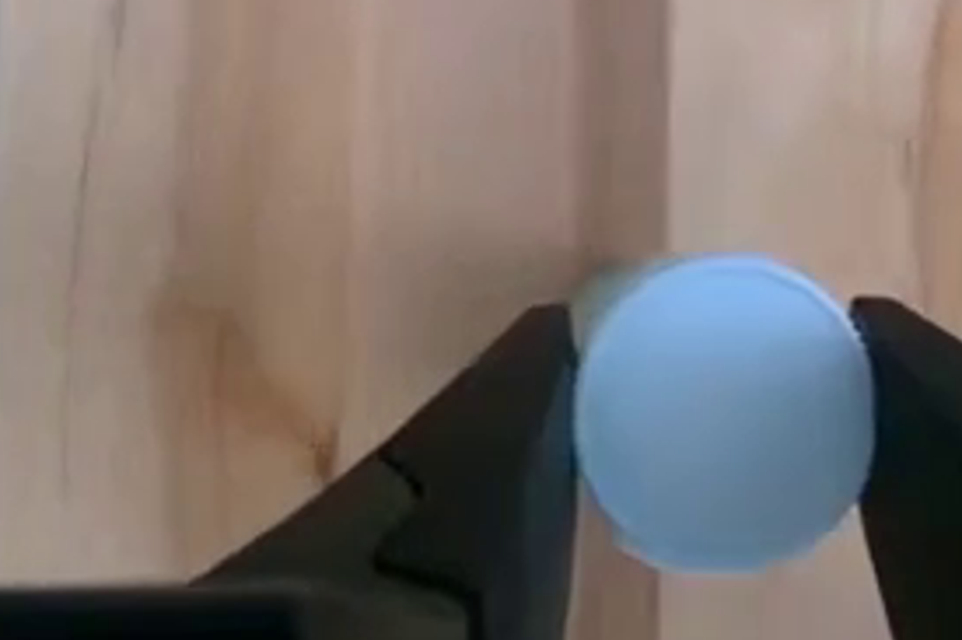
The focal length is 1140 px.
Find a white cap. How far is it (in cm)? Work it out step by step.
Position in the image: (725, 365)
Edges: (724, 257), (724, 571)
Span in the image = 571 − 257 = 314 px
Real span ≈ 2.5 cm
Distance from the camera = focal length × real span ÷ span in the image = 1140 × 2.5 ÷ 314 = 9.1 cm
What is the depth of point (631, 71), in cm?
15.8
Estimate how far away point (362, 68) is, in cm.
15.7
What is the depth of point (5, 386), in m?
0.155
